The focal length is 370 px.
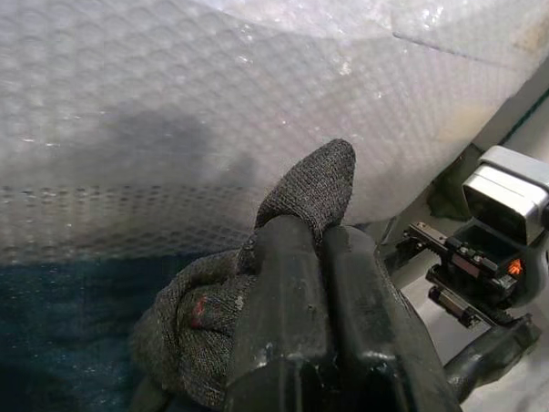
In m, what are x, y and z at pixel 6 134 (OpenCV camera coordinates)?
(-0.108, -0.029, 0.152)

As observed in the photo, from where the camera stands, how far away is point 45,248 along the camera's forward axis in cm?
20.5

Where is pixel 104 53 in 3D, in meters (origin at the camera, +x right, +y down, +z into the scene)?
(-0.065, -0.059, 0.143)

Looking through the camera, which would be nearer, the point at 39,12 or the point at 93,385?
the point at 39,12

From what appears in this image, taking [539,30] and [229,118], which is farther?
[539,30]

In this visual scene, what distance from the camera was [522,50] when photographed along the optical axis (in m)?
0.28

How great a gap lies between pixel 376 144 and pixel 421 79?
0.05 metres

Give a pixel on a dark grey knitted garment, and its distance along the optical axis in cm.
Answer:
[315, 180], 9.4 cm

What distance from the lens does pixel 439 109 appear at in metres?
0.27

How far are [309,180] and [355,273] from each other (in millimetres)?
33

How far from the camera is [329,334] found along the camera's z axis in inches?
2.31

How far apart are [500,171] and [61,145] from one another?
0.718 feet

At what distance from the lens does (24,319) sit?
0.23m

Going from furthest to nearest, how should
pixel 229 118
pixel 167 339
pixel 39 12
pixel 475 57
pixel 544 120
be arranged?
pixel 544 120 → pixel 475 57 → pixel 229 118 → pixel 39 12 → pixel 167 339

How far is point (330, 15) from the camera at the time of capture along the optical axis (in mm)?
174

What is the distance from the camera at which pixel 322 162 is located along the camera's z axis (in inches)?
3.80

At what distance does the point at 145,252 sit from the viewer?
239 mm

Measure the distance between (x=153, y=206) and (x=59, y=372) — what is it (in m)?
0.15
